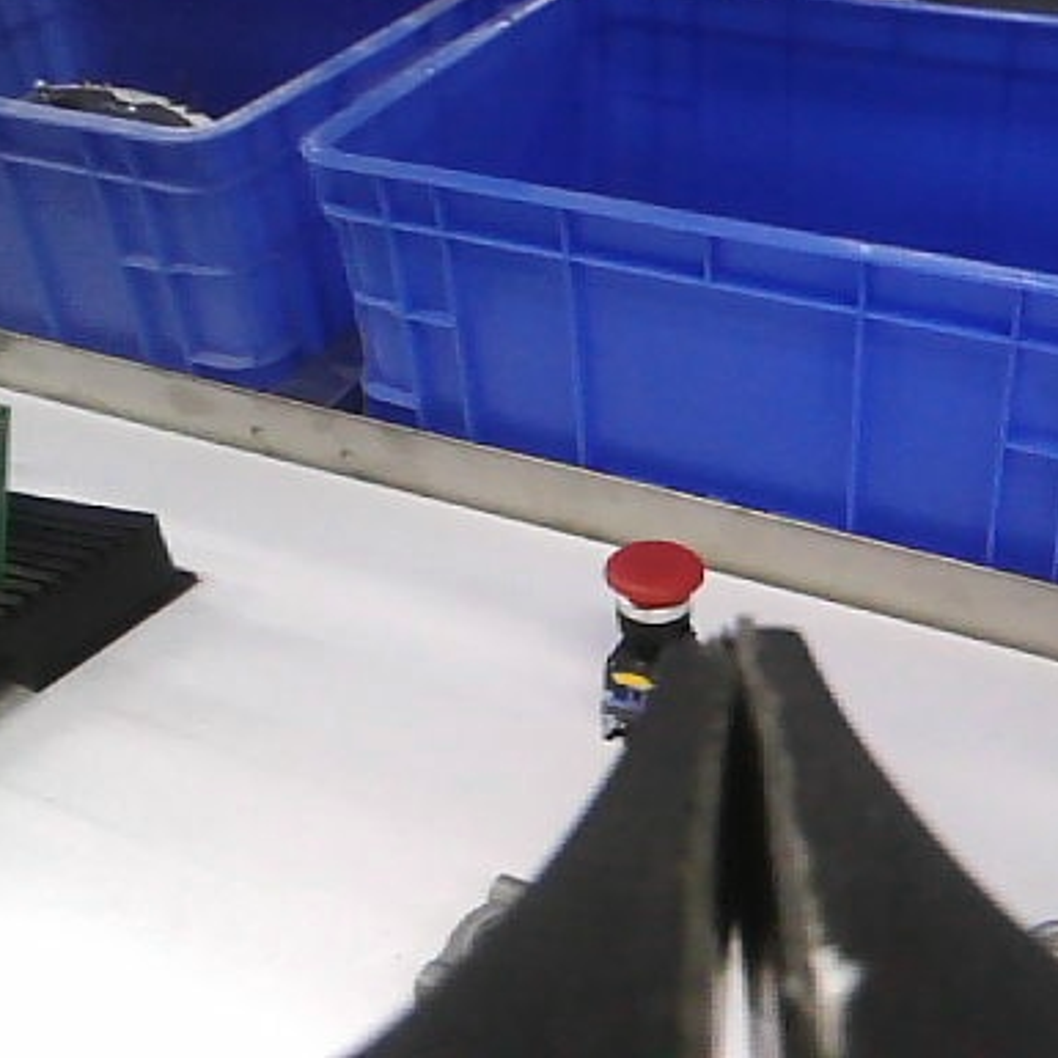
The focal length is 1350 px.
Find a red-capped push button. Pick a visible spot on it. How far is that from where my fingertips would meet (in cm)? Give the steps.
Where the fingertips would meet: at (746, 738), depth: about 11.7 cm
Red-capped push button: at (655, 575), depth: about 50.9 cm
Forward = object depth - fingertip depth = 50.9 - 11.7 = 39.2 cm
Right of the fingertips: about -2.4 cm
Down from the fingertips: about 4.6 cm
Total distance = sqrt(forward^2 + right^2 + down^2) = sqrt(39.2^2 + (-2.4)^2 + 4.6^2) = 39.5 cm
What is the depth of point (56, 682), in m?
0.553
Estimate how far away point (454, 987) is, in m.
0.068
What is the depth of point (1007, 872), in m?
0.483
